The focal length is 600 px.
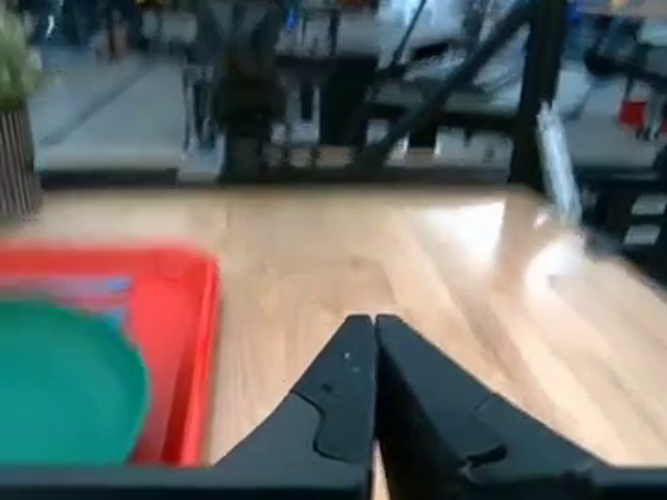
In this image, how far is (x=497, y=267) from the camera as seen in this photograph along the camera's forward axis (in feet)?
1.83

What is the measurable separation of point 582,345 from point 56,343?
36.5 centimetres

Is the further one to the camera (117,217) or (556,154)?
(556,154)

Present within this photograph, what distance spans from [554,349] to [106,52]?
5.46 meters

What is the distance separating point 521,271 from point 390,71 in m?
0.62

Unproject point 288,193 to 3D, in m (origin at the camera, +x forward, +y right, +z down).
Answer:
(0.730, -0.056, -0.069)

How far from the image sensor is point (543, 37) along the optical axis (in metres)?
0.71

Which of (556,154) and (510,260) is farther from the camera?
(556,154)

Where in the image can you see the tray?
(186, 352)

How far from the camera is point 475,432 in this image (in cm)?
6.5

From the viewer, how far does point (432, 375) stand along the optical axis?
3.19 inches

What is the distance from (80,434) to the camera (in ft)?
1.05

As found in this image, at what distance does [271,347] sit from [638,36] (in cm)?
80.5

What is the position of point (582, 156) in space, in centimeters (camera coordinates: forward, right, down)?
(87.4, 36.0, -13.6)

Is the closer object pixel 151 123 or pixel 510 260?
pixel 510 260

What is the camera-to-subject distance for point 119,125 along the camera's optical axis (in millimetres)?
4249

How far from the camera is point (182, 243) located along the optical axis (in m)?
0.58

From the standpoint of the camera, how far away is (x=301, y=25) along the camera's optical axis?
55.7 cm
